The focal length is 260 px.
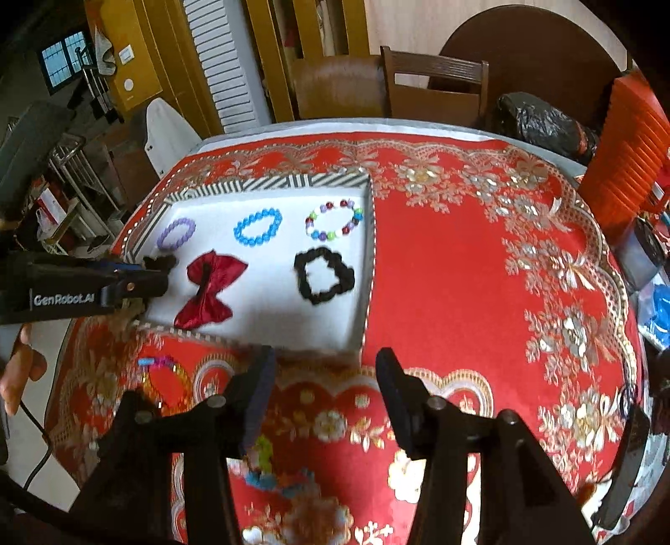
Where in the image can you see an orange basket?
(628,155)

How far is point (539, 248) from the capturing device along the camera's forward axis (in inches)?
9.72

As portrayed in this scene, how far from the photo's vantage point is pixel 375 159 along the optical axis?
0.38m

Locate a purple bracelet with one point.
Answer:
(176, 233)

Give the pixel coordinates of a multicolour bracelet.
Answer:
(334,219)

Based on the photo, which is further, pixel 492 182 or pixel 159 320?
pixel 492 182

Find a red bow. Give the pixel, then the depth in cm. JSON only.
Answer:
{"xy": [210, 289], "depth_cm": 25.3}

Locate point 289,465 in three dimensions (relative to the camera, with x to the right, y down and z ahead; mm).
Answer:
(-28, 142, 168)

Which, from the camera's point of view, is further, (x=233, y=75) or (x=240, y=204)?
(x=233, y=75)

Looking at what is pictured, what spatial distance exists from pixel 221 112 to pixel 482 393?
4.302 ft

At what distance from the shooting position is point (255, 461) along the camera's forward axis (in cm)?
17.1

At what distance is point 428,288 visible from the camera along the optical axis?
241mm

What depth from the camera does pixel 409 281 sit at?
24.8 centimetres

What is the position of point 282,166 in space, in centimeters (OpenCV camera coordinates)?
(-7.1, -20.7, 40.6)

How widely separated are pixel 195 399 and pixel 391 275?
23.0 cm

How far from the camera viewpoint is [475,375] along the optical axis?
0.612 ft

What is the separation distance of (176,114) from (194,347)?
95.4 cm

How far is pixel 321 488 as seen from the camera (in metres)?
0.15

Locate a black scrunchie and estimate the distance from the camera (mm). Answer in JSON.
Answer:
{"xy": [323, 275], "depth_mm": 262}

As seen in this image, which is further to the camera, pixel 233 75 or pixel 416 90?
pixel 233 75

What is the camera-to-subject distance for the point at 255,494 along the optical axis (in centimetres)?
15.4

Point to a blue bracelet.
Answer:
[256, 227]

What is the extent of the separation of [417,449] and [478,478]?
6.35 inches
